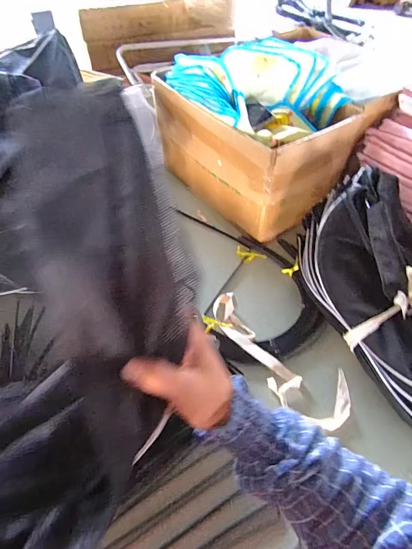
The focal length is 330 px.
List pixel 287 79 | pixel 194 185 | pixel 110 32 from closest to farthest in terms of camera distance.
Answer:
pixel 287 79 < pixel 194 185 < pixel 110 32

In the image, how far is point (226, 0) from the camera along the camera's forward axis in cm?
161.5

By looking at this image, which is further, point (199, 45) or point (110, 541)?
point (199, 45)

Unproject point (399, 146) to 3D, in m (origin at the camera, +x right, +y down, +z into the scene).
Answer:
(0.533, -0.351, 0.903)

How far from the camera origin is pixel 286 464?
28.1cm

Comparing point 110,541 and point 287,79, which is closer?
point 110,541

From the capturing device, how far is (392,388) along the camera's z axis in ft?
2.02

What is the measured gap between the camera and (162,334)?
269mm

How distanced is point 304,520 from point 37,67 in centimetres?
114.5

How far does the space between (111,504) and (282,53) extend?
119.1cm

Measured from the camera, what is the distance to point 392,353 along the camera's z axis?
0.61 meters

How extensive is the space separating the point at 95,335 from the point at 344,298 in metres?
0.60

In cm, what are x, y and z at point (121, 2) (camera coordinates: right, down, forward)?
(-34.7, -111.6, 141.3)

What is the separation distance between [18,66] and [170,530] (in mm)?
1159

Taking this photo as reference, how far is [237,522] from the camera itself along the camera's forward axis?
22.18 inches

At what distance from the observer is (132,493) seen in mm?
583

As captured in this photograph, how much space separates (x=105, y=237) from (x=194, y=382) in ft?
0.45

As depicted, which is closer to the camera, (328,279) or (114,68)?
(328,279)

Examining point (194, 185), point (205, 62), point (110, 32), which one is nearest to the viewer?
point (205, 62)

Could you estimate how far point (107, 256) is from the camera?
24.8cm

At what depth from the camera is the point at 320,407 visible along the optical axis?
27.34 inches

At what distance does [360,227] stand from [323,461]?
50.4 cm

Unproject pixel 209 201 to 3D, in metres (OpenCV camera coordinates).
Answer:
(0.013, -0.239, 1.105)
